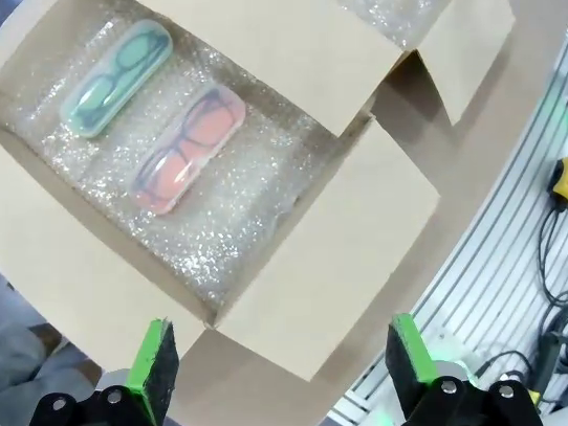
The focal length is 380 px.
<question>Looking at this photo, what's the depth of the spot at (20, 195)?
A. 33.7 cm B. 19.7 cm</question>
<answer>A. 33.7 cm</answer>
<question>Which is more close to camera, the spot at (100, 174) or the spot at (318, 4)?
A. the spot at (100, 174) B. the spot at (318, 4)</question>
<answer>B. the spot at (318, 4)</answer>
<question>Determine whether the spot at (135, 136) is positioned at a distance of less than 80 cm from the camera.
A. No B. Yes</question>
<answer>B. Yes</answer>
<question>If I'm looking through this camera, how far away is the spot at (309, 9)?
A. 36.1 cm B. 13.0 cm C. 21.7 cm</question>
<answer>A. 36.1 cm</answer>
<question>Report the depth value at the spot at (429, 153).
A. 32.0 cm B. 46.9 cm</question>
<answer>B. 46.9 cm</answer>
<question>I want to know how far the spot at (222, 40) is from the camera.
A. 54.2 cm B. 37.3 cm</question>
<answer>B. 37.3 cm</answer>
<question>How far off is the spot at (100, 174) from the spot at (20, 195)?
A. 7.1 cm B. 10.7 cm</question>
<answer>B. 10.7 cm</answer>
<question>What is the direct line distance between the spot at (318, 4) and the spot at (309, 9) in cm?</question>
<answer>1.1 cm</answer>
